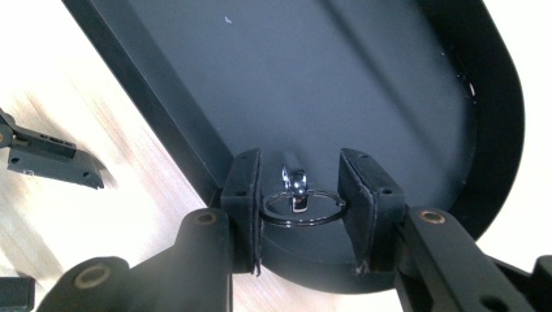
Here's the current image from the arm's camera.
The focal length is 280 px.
black oval tray position in the image: (365, 78)
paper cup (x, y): not in the image
